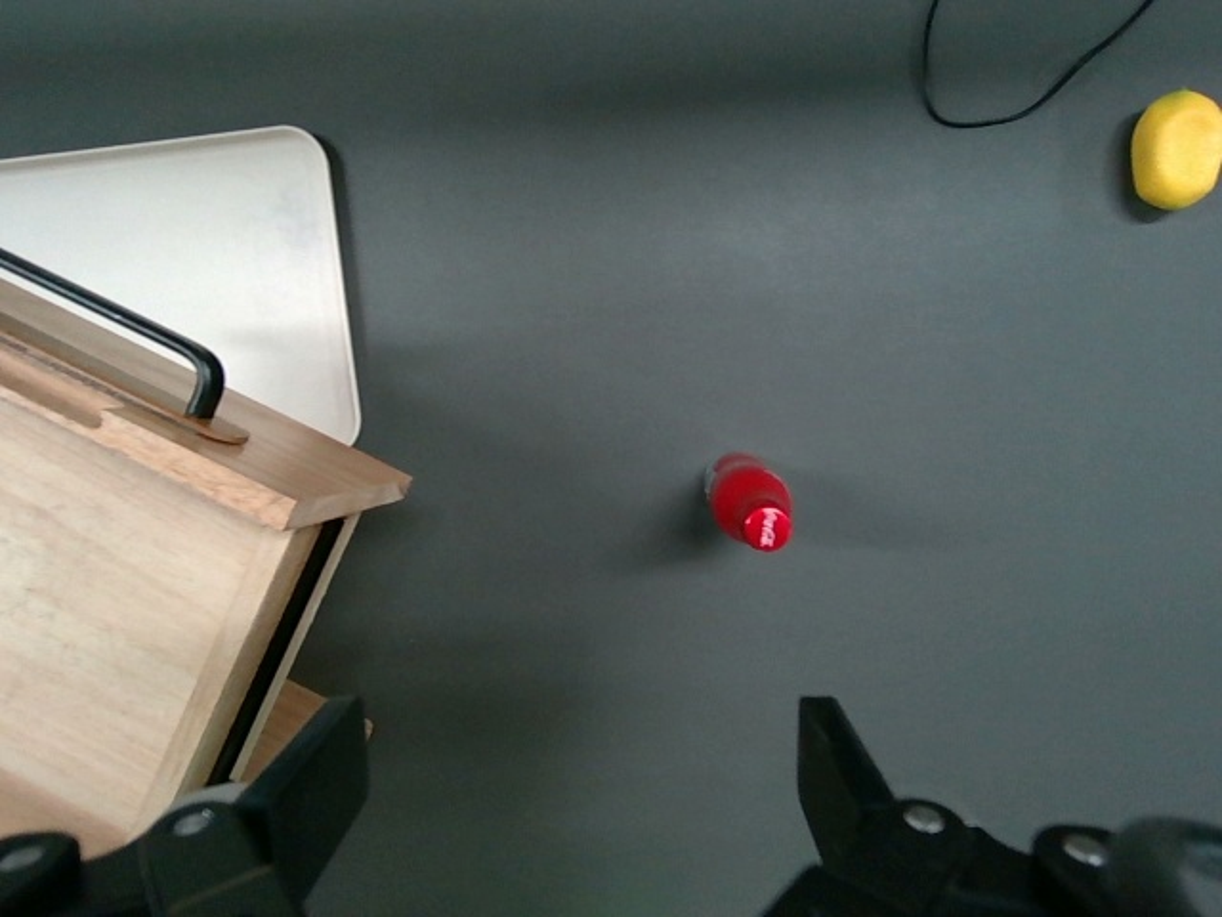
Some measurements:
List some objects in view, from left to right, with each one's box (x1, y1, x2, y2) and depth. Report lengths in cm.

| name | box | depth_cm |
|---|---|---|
| white tray | [0, 126, 359, 445] | 60.6 |
| wooden box | [0, 281, 409, 856] | 35.3 |
| red bottle | [705, 453, 792, 552] | 45.0 |
| yellow lemon | [1130, 90, 1222, 210] | 53.4 |

